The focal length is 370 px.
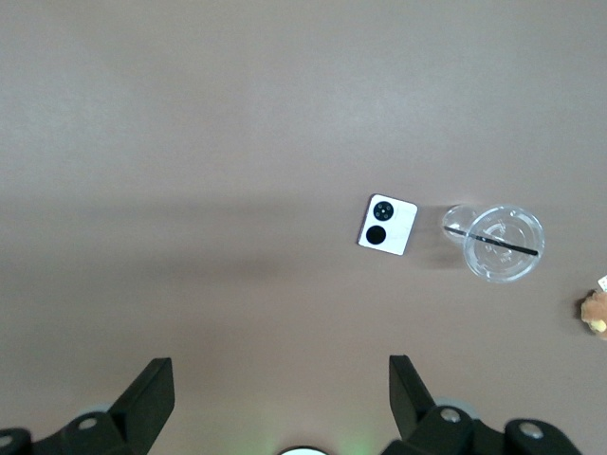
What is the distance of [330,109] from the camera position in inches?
21.86

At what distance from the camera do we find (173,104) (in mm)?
562

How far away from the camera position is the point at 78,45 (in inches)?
21.58

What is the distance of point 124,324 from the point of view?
25.44 inches

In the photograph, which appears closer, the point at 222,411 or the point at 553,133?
the point at 553,133

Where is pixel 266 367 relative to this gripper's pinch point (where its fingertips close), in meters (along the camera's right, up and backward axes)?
(-0.060, -0.188, -0.490)

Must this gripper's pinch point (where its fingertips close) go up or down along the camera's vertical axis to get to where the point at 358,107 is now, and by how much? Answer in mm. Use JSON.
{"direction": "up", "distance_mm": 243}

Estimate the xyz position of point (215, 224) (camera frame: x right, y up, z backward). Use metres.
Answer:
(-0.147, 0.008, -0.600)

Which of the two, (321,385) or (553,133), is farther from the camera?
(321,385)

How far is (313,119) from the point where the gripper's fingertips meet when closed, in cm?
45.6

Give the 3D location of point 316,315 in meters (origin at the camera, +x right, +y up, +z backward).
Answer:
(0.018, -0.148, -0.629)

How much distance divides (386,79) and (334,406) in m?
0.564

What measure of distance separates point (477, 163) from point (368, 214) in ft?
0.606

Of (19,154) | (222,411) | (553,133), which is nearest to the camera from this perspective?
(553,133)

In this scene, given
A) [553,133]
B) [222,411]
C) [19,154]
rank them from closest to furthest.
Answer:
1. [553,133]
2. [19,154]
3. [222,411]

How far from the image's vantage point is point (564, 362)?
631mm

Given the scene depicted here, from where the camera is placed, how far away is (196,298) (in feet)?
2.067

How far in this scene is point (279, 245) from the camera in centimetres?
60.5

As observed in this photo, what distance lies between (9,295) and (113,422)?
71.4 cm

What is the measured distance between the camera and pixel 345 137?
0.564 metres

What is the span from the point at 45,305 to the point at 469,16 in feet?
2.730

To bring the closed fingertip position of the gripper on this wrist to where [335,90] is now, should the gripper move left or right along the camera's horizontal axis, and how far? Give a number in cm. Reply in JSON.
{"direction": "right", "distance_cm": 5.5}

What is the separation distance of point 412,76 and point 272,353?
19.93 inches

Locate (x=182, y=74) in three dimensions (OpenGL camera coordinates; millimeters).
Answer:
(-186, 234, -552)

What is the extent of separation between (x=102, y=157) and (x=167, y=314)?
28.1 cm

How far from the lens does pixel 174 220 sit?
60.2 cm
